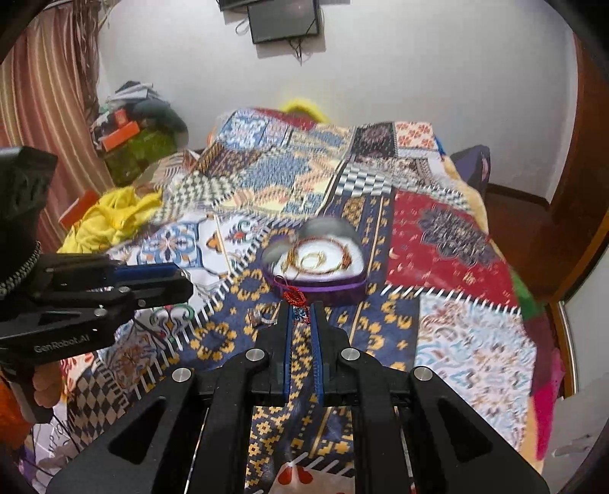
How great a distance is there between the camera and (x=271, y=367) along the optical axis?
7.4cm

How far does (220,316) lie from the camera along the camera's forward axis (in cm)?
21.1

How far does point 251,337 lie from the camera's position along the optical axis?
7.55 inches

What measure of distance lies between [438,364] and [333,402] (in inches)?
4.54

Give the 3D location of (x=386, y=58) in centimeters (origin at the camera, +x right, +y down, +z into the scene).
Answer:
(50.4, -108.0, 90.9)

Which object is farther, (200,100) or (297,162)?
(200,100)

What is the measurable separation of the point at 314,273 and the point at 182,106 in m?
1.826

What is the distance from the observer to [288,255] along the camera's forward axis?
23.6cm

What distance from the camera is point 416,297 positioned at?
0.184 meters

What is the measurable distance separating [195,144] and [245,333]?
1.847 metres

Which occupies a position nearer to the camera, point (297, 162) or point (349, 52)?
point (297, 162)

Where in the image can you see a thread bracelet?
(296, 298)

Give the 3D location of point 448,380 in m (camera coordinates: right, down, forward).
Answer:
(0.107, 0.091, 0.122)

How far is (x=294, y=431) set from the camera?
0.396 feet

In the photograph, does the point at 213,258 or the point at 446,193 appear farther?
the point at 446,193

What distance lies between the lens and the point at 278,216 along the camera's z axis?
12.70 inches

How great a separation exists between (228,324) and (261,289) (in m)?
0.050

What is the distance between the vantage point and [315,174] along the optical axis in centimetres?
37.6

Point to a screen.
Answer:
[283,19]
